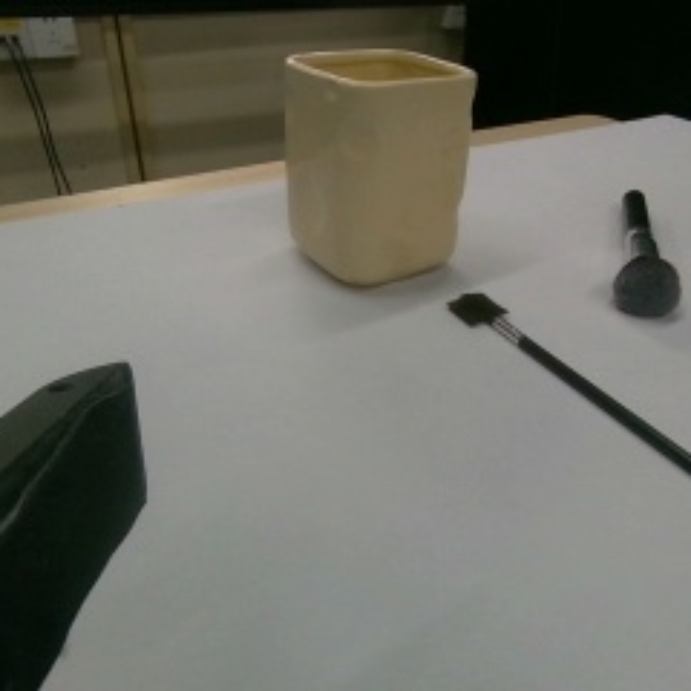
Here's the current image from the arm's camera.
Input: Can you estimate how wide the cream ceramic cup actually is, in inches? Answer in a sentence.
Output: I'd say 3.7 in.
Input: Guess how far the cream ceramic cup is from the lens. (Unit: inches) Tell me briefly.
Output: Approximately 11.2 in.
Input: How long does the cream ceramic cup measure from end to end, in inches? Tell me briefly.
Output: Roughly 5.3 in.
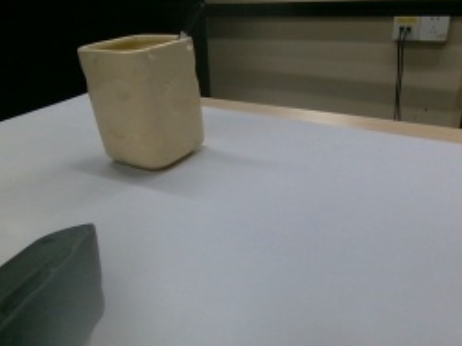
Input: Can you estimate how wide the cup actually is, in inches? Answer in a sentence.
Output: I'd say 3.8 in.
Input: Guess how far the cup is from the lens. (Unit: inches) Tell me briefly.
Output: Approximately 12.7 in.
